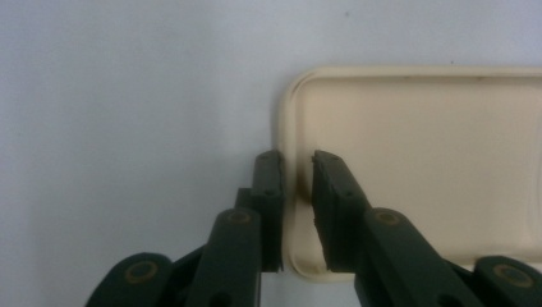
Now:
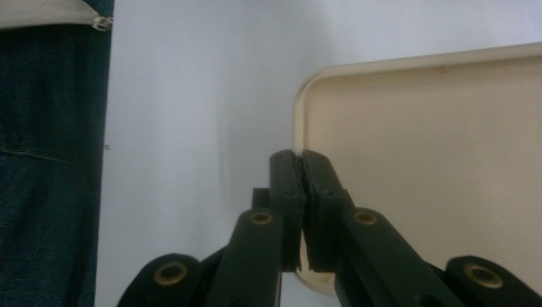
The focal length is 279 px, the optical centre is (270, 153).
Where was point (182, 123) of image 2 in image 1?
[91, 127]
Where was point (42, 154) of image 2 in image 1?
out of view
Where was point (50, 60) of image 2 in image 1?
out of view
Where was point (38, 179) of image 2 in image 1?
out of view
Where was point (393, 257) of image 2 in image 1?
on the gripper
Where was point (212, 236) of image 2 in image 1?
hidden
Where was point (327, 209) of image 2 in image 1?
on the gripper
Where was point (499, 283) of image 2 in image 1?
on the gripper
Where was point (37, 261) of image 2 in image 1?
out of view
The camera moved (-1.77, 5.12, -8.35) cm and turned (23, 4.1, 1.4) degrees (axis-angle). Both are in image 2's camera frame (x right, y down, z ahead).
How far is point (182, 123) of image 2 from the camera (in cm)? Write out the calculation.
Match in image 1: (91, 127)
Lens distortion: small
Without the rotation = (91, 127) rotated by (-23, -4.1, -1.4) degrees = (52, 249)
Shift in x = 52 - 182 = -130 px
Pixels from centre = 52 - 270 = -218 px
Depth = (focal length * move right - pixels from centre * move ahead) / shift = (279 * (-1.77) - (-218) * (-8.35)) / (-130) = (-493.83 - 1820.3) / (-130) = -2314.13 / (-130) = 17.8 cm
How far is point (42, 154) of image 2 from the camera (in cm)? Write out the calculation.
Match in image 1: out of view, so can't triangulate
Depth ~ 20.5 cm
